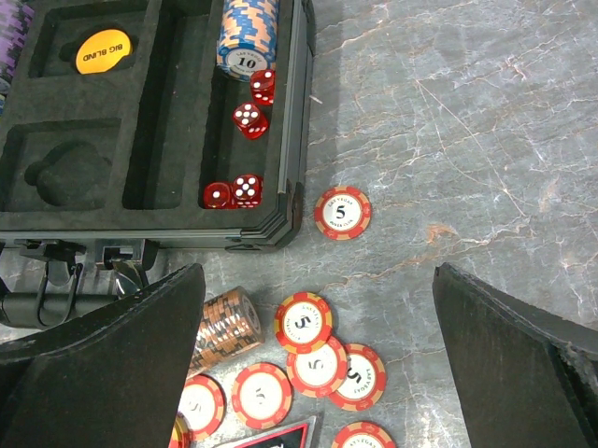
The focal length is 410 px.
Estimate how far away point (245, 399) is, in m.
0.26
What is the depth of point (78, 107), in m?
0.28
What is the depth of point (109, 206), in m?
0.26
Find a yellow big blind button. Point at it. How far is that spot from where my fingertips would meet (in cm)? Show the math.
Where the fingertips would meet: pixel (317, 270), depth ≈ 15.0 cm
Yellow big blind button: pixel (105, 49), depth ≈ 32.3 cm
Ahead = object depth − fingertip depth = 32.3 − 15.0 = 17.3 cm
Right of the fingertips ≈ -17.3 cm
Down from the fingertips ≈ -15.9 cm
Total distance = √(ahead² + right² + down²) = √(17.3² + (-17.3)² + (-15.9)²) = 29.2 cm
